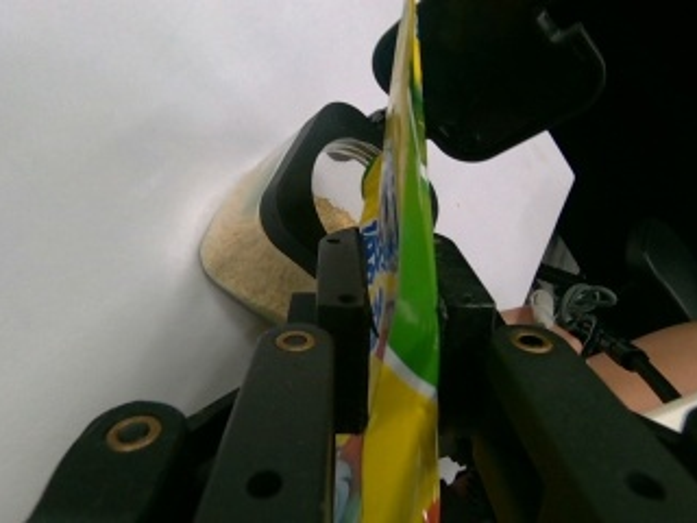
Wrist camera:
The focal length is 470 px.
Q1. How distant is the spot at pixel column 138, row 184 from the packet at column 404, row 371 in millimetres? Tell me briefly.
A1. It comes to 190 mm.

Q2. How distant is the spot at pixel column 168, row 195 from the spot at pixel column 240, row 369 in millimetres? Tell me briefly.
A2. It comes to 93 mm.

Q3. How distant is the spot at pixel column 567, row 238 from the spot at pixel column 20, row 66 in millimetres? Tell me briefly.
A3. It comes to 1556 mm.

